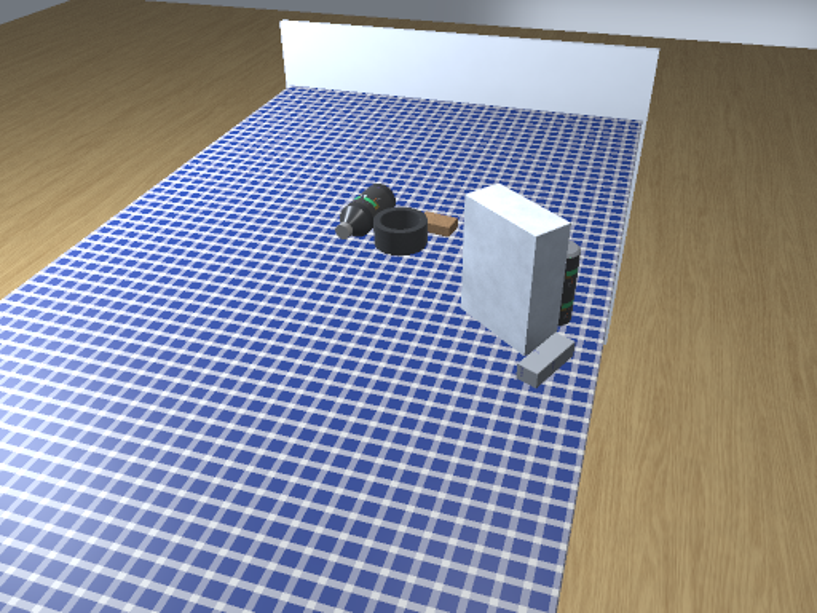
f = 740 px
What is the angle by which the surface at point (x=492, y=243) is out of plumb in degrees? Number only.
0
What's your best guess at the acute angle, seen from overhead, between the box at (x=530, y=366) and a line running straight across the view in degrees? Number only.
48
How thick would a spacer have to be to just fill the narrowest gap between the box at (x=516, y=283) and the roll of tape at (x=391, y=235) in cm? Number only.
19
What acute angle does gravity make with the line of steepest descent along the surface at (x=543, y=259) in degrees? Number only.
0
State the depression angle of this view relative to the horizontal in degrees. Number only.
35
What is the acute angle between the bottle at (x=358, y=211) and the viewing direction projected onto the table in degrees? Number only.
27
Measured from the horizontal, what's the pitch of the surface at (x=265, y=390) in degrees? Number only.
0
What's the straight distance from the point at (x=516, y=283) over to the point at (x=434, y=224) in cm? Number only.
38
